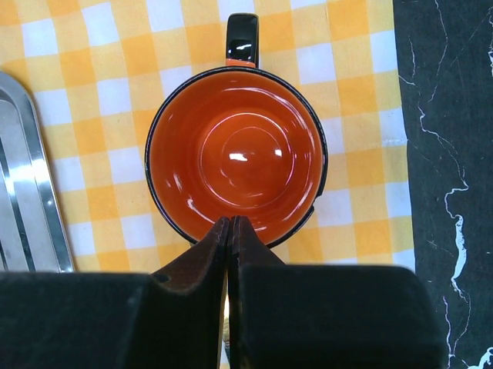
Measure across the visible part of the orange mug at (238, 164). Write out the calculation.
True size: about 8.9 cm
Edge pixels: (188, 80), (284, 240)
Apparent size = sqrt((284 - 188)^2 + (240 - 80)^2) = 187 px
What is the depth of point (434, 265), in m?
0.23
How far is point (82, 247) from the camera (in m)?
0.24
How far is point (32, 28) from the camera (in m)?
0.23
